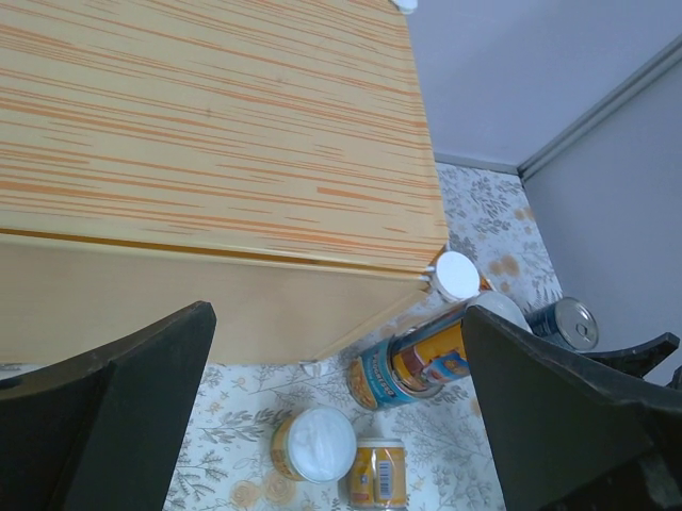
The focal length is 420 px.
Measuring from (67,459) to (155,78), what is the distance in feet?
0.843

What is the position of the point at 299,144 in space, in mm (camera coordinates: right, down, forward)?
(-31, -83, 291)

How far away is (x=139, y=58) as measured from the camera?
268mm

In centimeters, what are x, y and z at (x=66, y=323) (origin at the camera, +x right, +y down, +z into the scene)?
(-21.7, 4.8, 32.0)

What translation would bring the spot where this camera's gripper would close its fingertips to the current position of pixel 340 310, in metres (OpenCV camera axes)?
(0.001, 0.021, 0.188)

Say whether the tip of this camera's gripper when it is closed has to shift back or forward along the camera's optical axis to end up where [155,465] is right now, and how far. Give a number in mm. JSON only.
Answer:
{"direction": "back", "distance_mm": 40}

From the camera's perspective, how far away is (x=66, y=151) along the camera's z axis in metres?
0.224

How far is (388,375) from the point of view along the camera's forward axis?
0.468 metres

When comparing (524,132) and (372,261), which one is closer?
(372,261)

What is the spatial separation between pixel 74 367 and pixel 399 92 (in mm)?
334

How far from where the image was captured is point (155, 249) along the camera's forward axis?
0.223 m

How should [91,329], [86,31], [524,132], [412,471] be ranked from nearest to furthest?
[86,31] → [91,329] → [412,471] → [524,132]

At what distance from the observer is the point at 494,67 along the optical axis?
2.224ft

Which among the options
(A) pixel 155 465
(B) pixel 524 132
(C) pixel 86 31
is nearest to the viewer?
(A) pixel 155 465

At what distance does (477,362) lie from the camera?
0.433 feet

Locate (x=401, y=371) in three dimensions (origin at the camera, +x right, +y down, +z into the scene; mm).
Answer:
(63, 121, 460)

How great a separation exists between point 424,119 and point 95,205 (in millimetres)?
257

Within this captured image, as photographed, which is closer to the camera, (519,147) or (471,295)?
(471,295)

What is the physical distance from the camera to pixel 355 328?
15.45 inches

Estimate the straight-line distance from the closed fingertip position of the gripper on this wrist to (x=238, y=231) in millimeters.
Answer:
116

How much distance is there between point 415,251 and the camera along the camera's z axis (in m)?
0.287

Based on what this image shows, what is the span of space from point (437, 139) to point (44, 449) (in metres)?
0.839

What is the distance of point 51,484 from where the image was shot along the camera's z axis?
0.073 metres

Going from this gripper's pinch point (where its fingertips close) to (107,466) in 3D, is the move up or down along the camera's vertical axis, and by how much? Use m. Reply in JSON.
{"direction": "down", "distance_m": 0.026}

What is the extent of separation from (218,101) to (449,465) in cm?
53.4

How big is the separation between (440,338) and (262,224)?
23.5 cm
